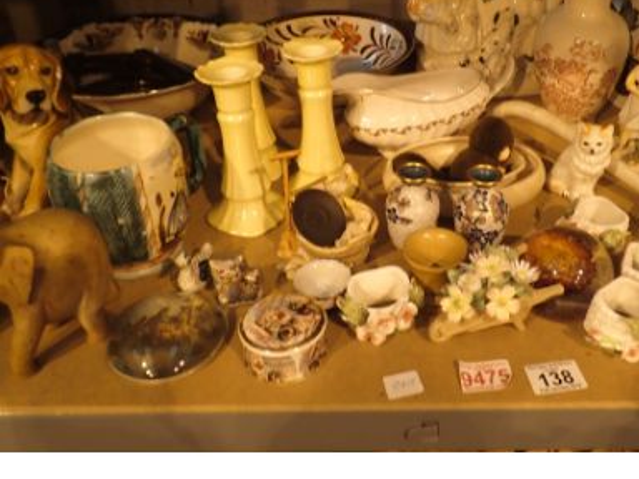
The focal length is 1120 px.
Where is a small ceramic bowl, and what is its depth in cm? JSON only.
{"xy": [450, 148], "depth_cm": 113.8}
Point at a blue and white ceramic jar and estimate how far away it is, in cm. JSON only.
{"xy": [411, 203], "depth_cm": 102.7}
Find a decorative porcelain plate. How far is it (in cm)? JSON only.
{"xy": [341, 27], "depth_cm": 131.6}
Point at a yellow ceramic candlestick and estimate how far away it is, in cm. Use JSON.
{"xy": [240, 152], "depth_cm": 105.8}
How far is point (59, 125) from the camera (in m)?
1.06
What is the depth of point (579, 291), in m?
0.98
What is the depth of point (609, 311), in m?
0.94
